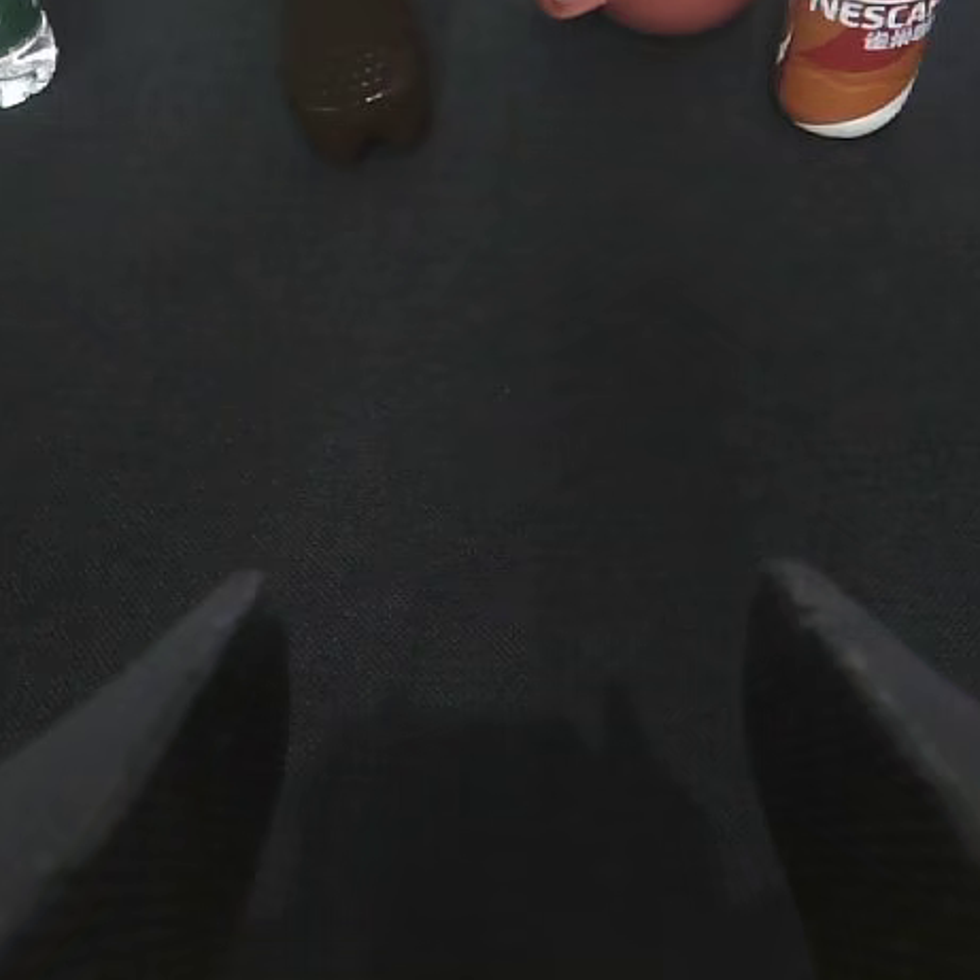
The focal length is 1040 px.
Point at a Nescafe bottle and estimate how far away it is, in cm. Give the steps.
Position in the image: (862, 41)
Edges: (784, 28), (924, 56)
Size in the image = √((924 − 784)² + (56 − 28)²) = 143 px
Real size ≈ 5.1 cm
Distance from the camera = focal length × real size / size in the image = 1040 × 5.1 / 143 = 37.1 cm
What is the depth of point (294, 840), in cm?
25.5
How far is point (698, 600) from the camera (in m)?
0.288
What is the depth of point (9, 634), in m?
0.288
